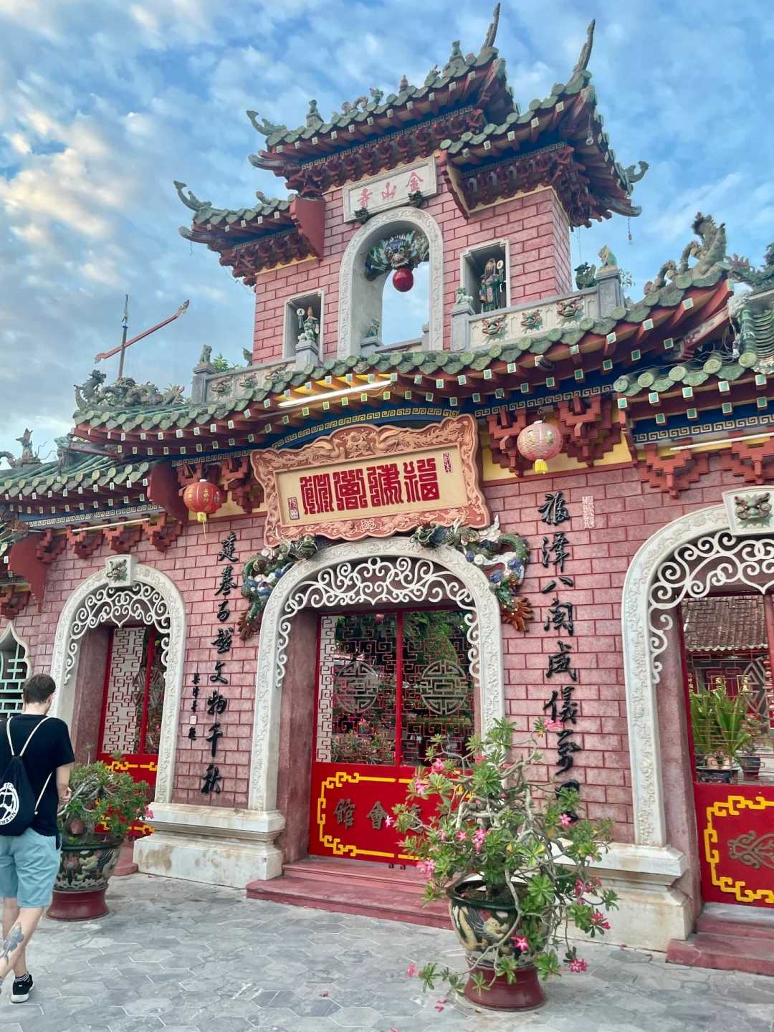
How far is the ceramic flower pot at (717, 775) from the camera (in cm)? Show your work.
Edges: (696, 773), (738, 775)
True size ≈ 34.5 cm
Size in the image = √((738 - 696)² + (775 - 773)²) = 42 px
Focal length ≈ 710 px
Distance = focal length × true size / size in the image = 710 × 34.5 / 42 = 583.2 cm
